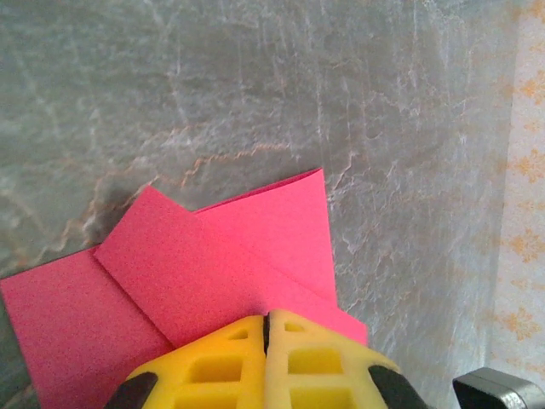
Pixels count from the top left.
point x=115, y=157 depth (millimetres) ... 64
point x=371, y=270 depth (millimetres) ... 160
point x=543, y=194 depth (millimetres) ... 572
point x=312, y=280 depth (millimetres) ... 114
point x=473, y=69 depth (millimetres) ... 307
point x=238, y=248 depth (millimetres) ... 83
